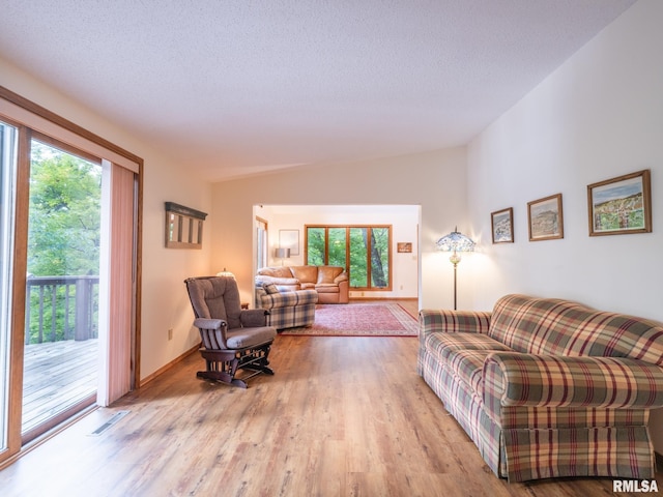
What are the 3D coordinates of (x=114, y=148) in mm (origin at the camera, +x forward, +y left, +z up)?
(2594, 1754, 808)

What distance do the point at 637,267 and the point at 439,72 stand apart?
1769 mm

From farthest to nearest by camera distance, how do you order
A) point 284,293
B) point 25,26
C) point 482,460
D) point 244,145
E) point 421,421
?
point 284,293
point 244,145
point 421,421
point 482,460
point 25,26

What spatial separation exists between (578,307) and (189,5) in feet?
9.52

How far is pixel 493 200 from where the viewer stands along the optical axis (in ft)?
11.9

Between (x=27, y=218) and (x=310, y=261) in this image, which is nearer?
(x=27, y=218)

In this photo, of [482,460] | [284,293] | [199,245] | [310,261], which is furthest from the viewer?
[310,261]

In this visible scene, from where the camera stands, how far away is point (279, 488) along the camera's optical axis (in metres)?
1.63

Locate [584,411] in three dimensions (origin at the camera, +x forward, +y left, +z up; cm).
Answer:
(166, -131, -84)

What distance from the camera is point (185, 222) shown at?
378 centimetres

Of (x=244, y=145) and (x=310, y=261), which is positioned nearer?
(x=244, y=145)

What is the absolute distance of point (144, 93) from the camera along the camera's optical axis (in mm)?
2217

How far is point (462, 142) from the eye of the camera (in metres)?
4.27

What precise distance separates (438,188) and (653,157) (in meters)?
2.74

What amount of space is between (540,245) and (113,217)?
11.8 ft

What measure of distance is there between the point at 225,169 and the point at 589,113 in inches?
145

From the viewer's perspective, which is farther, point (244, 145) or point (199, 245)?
point (199, 245)

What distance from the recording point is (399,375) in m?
3.17

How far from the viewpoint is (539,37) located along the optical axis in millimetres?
2037

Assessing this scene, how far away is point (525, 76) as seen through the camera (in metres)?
2.54

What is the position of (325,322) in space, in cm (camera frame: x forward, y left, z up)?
(562, 10, -130)

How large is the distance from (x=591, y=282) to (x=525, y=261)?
0.79m

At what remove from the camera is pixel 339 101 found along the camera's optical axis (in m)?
2.64
